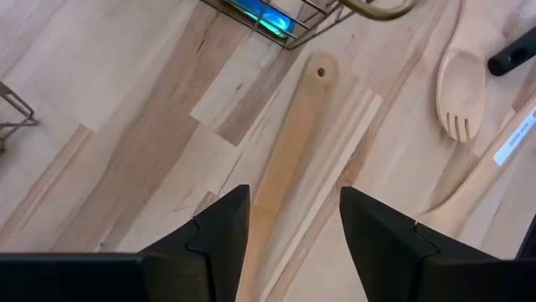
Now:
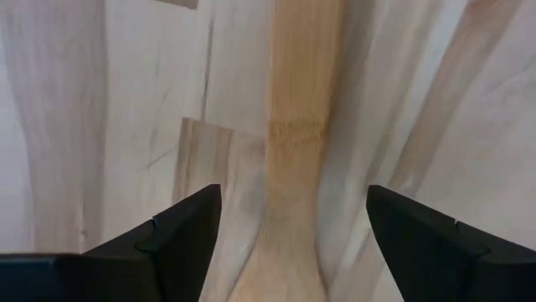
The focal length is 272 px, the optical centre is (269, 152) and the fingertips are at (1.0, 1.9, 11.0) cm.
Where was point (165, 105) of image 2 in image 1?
[201, 182]
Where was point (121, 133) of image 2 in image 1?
[169, 188]
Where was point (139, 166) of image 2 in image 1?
[169, 209]
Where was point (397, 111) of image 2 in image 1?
[306, 215]
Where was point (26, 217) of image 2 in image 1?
[61, 224]
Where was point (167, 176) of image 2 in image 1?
[184, 218]
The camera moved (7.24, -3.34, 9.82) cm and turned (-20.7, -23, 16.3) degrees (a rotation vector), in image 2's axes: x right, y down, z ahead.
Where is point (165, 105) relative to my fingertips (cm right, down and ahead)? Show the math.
Match in image 1: (201, 182)
Lens distortion: small
Corrected for the turn = (201, 182) rotated by (20.7, 23, -16.3) degrees = (308, 85)
Parallax in x = 308 - 165 = 143 px
Pixels from centre = 308 - 269 = 39 px
Depth = (focal length × move right - pixels from centre × move ahead) / parallax = (272 × 7.24 - 39 × 9.82) / 143 = (1969.28 - 382.98) / 143 = 1586.3 / 143 = 11.1 cm
Right of the camera = (x - centre x) × depth / focal length = (165 - 269) × 11.1 / 272 = -4.2 cm
Down from the camera = (y - centre y) × depth / focal length = (105 - 152) × 11.1 / 272 = -1.9 cm
From the fingertips = (right, down, depth) - fingertips = (-4.2, -1.9, 11.1) - (1.0, 1.9, 11.0) = (-5.2, -3.8, 0.1) cm
Between the fingers? no
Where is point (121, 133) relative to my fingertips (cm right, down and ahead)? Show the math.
Match in image 1: (169, 188)
Lens distortion: small
Corrected for the turn = (169, 188) rotated by (20.7, 23, -16.3) degrees = (281, 99)
Parallax in x = 281 - 121 = 160 px
Pixels from centre = 281 - 269 = 12 px
Depth = (focal length × move right - pixels from centre × move ahead) / parallax = (272 × 7.24 - 12 × 9.82) / 160 = (1969.28 - 117.84) / 160 = 1851.44 / 160 = 11.6 cm
Right of the camera = (x - centre x) × depth / focal length = (121 - 269) × 11.6 / 272 = -6.3 cm
Down from the camera = (y - centre y) × depth / focal length = (133 - 152) × 11.6 / 272 = -0.8 cm
From the fingertips = (right, down, depth) - fingertips = (-6.3, -0.8, 11.6) - (1.0, 1.9, 11.0) = (-7.3, -2.7, 0.6) cm
Between the fingers? no
